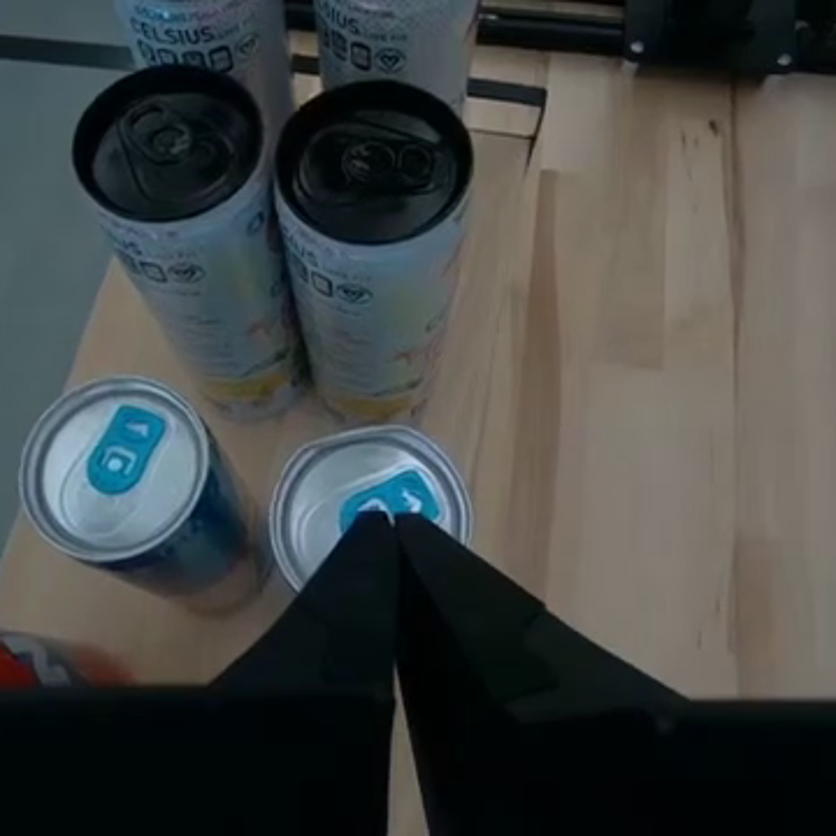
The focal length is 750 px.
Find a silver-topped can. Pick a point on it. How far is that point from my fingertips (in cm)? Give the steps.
Where the fingertips would meet: at (411, 557), depth ≈ 11.0 cm
Silver-topped can: at (375, 467), depth ≈ 19.7 cm
Ahead = object depth - fingertip depth = 19.7 - 11.0 = 8.7 cm
Right of the fingertips ≈ -0.1 cm
Down from the fingertips ≈ -0.8 cm
Total distance = √(ahead² + right² + down²) = √(8.7² + (-0.1)² + (-0.8)²) = 8.7 cm
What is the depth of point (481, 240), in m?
0.385
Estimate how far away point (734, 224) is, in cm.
53.8
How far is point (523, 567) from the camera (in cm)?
46.3
